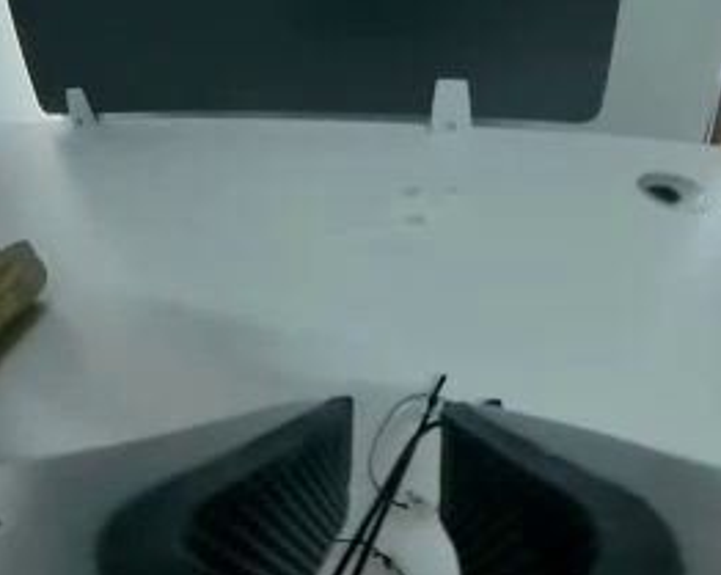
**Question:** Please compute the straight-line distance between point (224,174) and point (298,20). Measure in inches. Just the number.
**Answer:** 7.1

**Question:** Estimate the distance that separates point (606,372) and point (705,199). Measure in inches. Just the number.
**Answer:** 8.9

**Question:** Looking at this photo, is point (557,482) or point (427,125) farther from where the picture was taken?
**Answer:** point (427,125)

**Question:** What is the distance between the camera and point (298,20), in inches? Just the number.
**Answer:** 14.6

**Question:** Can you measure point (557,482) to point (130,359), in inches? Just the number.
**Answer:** 9.1

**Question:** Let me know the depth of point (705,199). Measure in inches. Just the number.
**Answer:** 11.3

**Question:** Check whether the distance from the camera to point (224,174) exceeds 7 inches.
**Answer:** Yep

